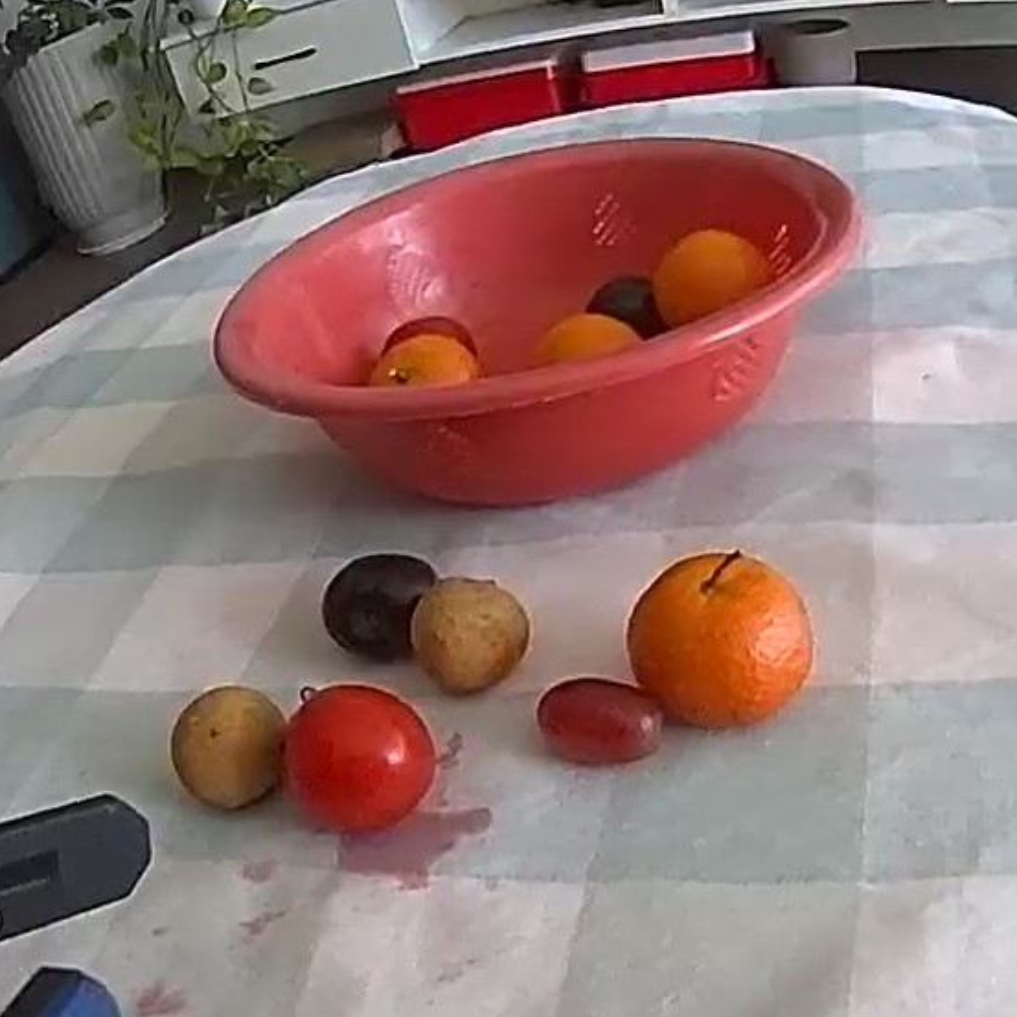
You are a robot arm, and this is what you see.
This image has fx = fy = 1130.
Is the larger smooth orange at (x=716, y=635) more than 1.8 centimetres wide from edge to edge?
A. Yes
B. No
A

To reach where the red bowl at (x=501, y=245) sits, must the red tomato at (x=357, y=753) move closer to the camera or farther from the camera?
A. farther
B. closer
A

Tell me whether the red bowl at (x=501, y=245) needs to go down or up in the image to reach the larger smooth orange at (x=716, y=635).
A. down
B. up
A

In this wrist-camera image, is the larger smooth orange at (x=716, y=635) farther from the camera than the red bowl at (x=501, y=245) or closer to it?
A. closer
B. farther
A

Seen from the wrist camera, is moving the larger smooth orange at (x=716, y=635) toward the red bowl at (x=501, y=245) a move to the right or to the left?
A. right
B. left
B

